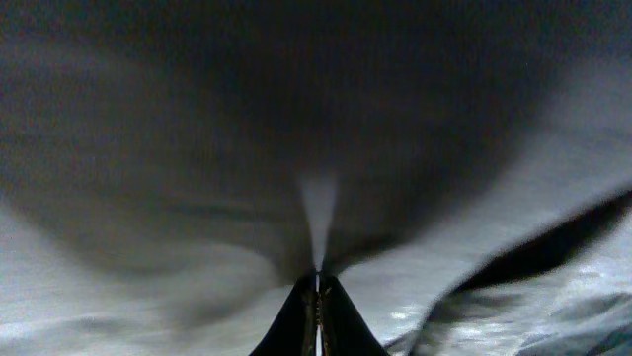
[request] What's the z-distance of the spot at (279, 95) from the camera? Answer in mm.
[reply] 59 millimeters
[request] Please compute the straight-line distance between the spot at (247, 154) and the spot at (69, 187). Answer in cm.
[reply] 3.8 centimeters
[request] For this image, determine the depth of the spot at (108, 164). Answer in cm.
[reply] 6.5 centimeters
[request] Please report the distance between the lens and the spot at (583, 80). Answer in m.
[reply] 0.071 meters
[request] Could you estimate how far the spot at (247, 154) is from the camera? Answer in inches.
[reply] 2.7 inches
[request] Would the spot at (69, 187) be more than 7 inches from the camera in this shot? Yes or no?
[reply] No
